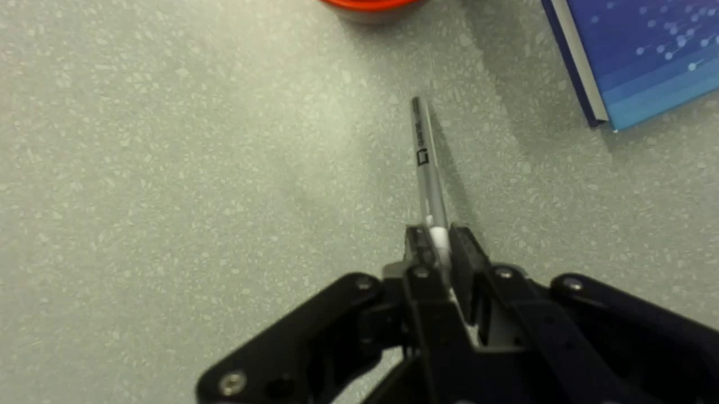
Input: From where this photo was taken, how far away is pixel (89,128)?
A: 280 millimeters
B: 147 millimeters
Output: A
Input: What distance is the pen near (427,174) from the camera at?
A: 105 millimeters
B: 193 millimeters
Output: B
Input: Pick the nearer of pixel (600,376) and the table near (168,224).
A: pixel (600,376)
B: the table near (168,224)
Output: A
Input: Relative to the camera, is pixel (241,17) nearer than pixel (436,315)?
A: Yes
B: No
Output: B
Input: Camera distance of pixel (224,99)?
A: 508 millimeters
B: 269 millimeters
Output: B
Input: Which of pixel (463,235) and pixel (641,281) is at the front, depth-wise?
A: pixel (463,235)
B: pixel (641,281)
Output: A
